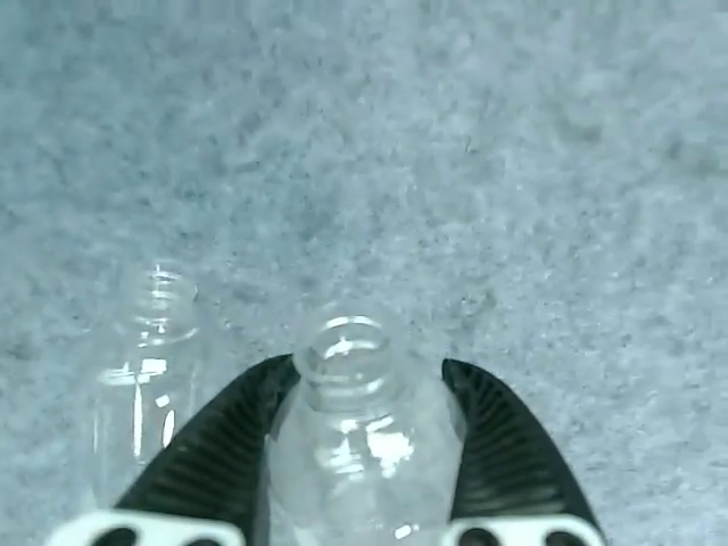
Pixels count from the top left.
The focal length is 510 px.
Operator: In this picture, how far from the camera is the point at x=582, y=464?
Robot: Around 0.188 metres
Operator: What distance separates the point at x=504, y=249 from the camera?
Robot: Around 0.158 metres
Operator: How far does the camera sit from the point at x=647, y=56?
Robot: Around 0.138 metres
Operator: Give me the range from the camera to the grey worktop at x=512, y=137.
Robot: Around 0.146 metres
